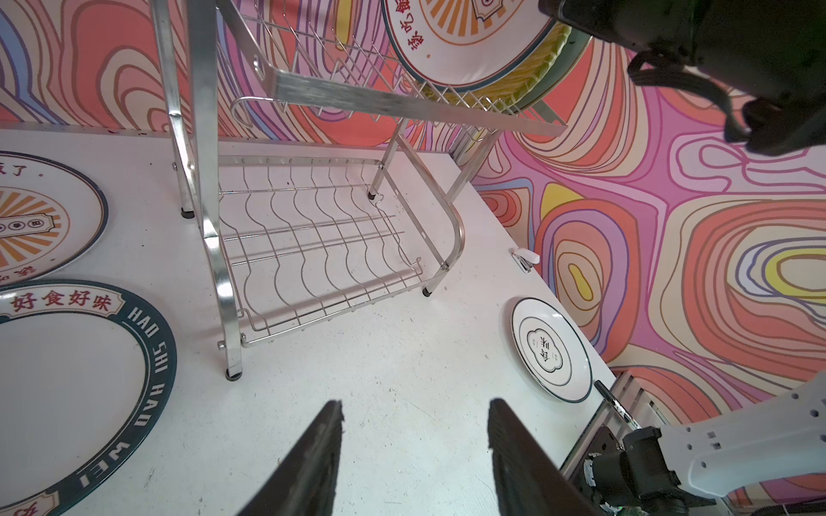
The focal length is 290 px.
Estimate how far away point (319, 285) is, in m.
0.441
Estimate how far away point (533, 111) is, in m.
0.319
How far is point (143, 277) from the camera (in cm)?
34.0
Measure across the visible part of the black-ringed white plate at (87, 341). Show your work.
Actual span ≈ 18.2 cm
Opposite edges: (88, 281), (88, 494)
Span in the image = 494 − 281 = 213 px
